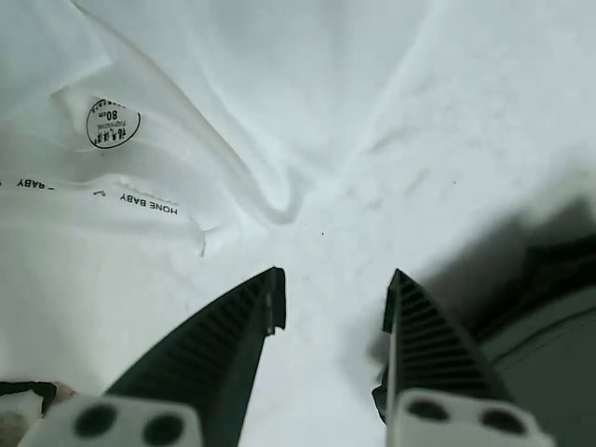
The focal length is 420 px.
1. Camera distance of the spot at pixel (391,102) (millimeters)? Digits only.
190
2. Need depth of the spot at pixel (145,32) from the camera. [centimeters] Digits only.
17.7
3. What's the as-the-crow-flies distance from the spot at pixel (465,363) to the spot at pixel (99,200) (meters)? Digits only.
0.182
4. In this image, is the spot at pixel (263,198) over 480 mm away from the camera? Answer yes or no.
no
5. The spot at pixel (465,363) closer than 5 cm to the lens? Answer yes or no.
no
